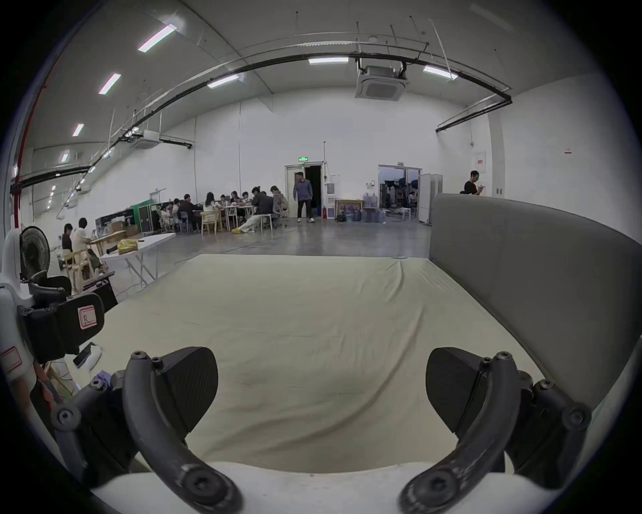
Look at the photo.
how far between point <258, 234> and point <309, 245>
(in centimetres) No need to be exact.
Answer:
178
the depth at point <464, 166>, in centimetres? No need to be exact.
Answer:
563
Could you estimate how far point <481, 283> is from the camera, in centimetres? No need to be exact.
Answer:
71
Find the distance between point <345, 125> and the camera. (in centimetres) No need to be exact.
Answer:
586
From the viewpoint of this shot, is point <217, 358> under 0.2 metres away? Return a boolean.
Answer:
false
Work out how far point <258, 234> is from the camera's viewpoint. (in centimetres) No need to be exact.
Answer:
479
